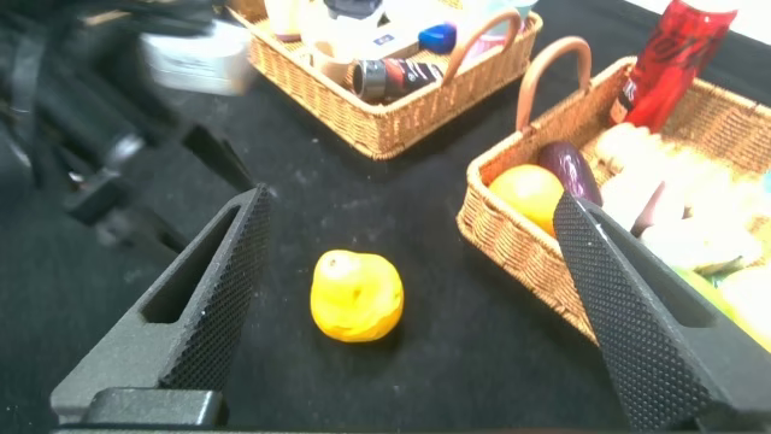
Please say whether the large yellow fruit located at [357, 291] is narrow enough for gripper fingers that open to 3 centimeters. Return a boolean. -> False
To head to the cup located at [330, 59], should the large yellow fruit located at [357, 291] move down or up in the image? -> Up
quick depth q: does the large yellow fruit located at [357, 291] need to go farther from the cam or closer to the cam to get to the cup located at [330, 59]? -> Farther
